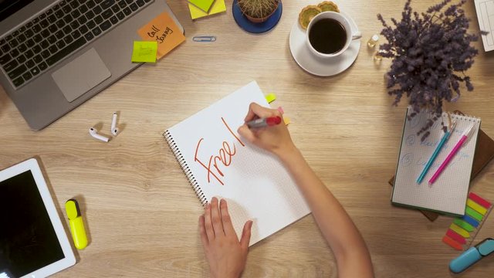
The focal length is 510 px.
The pink pen at (451, 154), length end to end?
Around 15.4 cm
How much is the width of the yellow highlighter at (76, 224)?
Around 2.8 cm
What's the physical length of the yellow highlighter at (76, 224)?
Around 10.6 cm
Planning a pinch grasp on the pink pen at (451, 154): how wide is it?
Around 1.0 cm
In the real world, how wide is the white spiral notepad at (236, 167)?
Around 24.1 cm
Would you mind estimating how wide the white saucer at (318, 61) is?
Around 13.9 cm
Measured side to side, is the white coffee cup at (343, 23) larger than 4.1 cm? Yes or no?
Yes
